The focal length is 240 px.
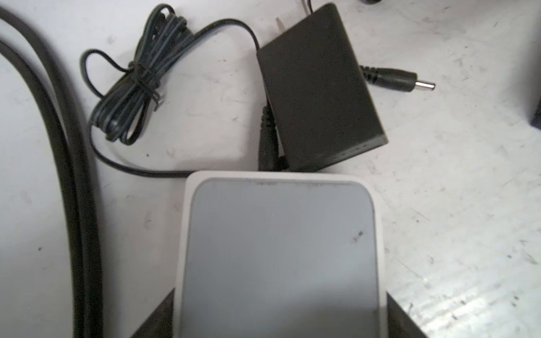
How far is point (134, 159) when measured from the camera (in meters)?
0.115

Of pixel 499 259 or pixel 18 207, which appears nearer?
pixel 499 259

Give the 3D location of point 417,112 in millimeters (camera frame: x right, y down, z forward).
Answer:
(66, -24, 107)

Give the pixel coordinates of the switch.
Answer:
(279,246)

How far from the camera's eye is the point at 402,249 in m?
0.100

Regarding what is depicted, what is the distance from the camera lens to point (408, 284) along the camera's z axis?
98 millimetres

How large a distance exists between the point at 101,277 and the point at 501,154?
179 millimetres

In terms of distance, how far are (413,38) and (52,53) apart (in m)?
0.184

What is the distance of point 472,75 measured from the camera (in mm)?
107

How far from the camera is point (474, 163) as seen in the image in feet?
0.335

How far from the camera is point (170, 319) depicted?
8.3cm

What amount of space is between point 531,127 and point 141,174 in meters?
0.173

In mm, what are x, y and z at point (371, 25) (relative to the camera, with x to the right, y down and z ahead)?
(50, -66, 115)

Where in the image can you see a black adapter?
(321, 89)

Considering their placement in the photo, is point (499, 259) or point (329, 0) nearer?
point (499, 259)

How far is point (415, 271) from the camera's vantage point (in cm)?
9.8

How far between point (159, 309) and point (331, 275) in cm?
5.6

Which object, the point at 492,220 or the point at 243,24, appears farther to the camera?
the point at 243,24

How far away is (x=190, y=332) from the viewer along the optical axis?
7.7cm
